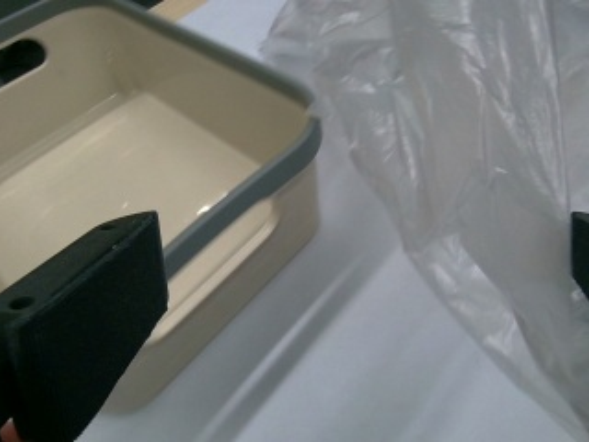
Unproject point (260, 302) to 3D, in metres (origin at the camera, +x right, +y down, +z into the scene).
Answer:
(-0.020, 0.049, 0.243)

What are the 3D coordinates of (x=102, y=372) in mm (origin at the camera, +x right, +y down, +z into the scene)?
(-33, 27, 73)

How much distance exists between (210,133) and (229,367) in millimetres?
187

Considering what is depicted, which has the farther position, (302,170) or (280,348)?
(280,348)

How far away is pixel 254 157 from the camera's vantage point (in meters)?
0.300

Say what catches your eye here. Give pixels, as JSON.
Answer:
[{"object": "clear film", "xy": [494, 229]}]

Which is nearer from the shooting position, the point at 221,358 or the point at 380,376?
the point at 380,376

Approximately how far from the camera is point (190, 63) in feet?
0.916

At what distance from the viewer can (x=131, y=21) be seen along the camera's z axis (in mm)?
303

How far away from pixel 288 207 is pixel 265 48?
23.7 cm

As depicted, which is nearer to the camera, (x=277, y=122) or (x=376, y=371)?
(x=376, y=371)

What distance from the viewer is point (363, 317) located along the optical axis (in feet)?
0.742

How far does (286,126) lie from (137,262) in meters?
0.174

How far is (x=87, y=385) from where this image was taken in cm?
6.9

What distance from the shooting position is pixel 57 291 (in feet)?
0.211

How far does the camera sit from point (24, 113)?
340 millimetres

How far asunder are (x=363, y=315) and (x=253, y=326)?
0.211 feet

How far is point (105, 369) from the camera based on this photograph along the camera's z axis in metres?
0.074
